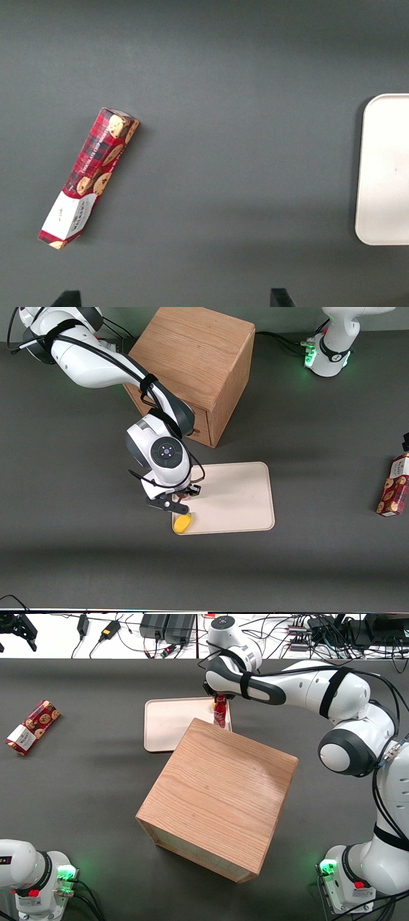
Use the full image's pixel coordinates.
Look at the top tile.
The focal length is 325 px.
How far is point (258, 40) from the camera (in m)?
0.501
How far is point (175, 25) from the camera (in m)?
0.495
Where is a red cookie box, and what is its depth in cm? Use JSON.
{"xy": [89, 176], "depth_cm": 46.7}
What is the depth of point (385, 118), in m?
0.524
